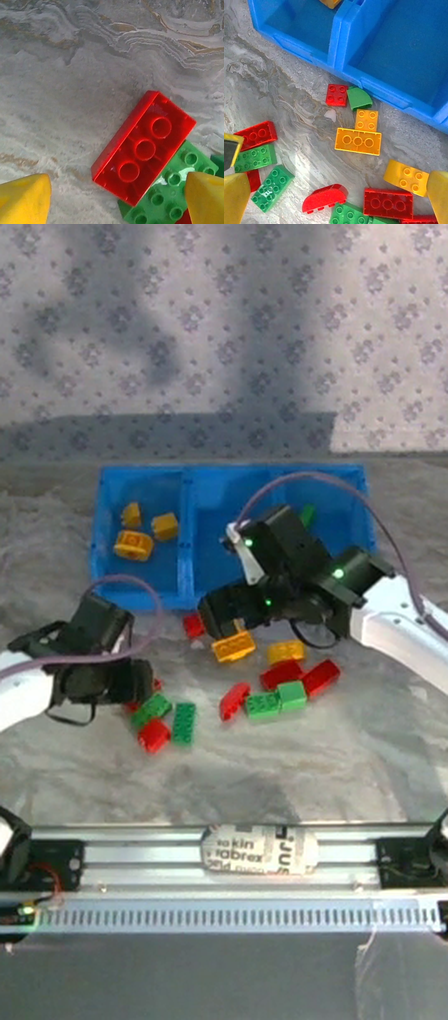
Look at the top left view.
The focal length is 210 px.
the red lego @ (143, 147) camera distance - 12.6 cm
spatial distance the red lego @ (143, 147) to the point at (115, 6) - 9.0 cm
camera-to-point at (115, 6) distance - 13.0 cm
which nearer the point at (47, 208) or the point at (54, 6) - The point at (47, 208)
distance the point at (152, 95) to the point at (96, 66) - 4.1 cm
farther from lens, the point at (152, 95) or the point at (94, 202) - The point at (94, 202)
